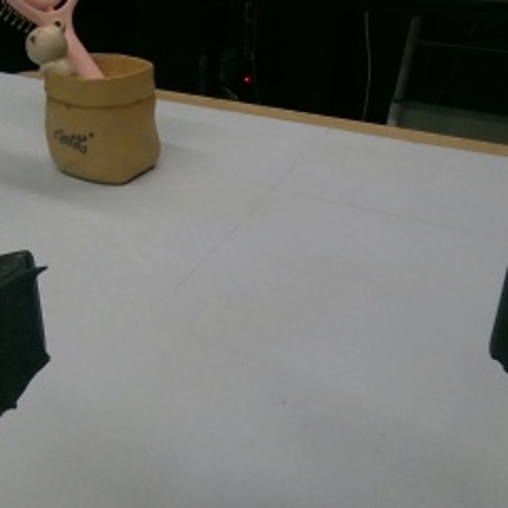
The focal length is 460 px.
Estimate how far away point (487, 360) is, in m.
0.20
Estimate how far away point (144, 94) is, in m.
0.32
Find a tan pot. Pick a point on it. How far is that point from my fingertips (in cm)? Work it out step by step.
Where the fingertips would meet: pixel (264, 280), depth ≈ 11.2 cm
Tan pot: pixel (98, 111), depth ≈ 30.5 cm
Ahead = object depth - fingertip depth = 30.5 - 11.2 = 19.3 cm
Right of the fingertips ≈ -9.5 cm
Down from the fingertips ≈ -10.1 cm
Total distance = sqrt(ahead^2 + right^2 + down^2) = sqrt(19.3^2 + (-9.5)^2 + (-10.1)^2) = 23.8 cm
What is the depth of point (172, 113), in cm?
48.4
